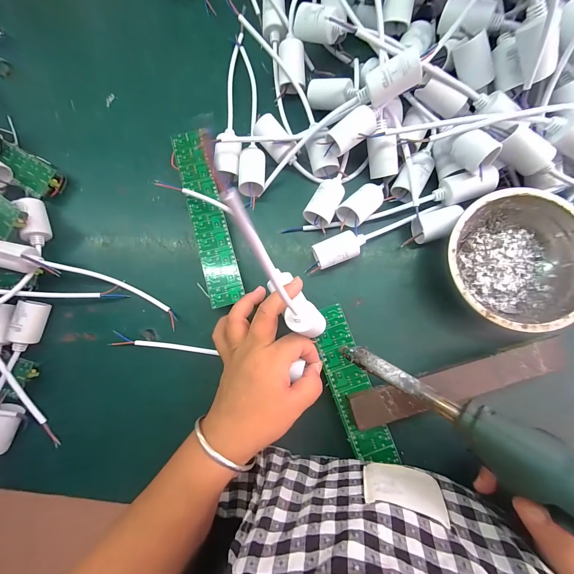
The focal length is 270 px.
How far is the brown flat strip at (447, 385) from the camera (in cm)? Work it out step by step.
Endpoints: (352, 414), (565, 352)
True size ≈ 20.6 cm
Size in the image = √((565 − 352)² + (414 − 352)²) = 222 px
Distance = focal length × true size ÷ size in the image = 270 × 20.6 ÷ 222 = 25.1 cm
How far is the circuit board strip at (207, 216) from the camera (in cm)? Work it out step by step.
Endpoints: (185, 132), (229, 305)
True size ≈ 19.2 cm
Size in the image = √((229 − 185)² + (305 − 132)²) = 179 px
Distance = focal length × true size ÷ size in the image = 270 × 19.2 ÷ 179 = 29.0 cm
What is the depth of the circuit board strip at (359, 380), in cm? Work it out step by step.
Endpoints: (321, 310), (380, 462)
True size ≈ 16.0 cm
Size in the image = √((380 − 321)² + (462 − 310)²) = 163 px
Distance = focal length × true size ÷ size in the image = 270 × 16.0 ÷ 163 = 26.5 cm
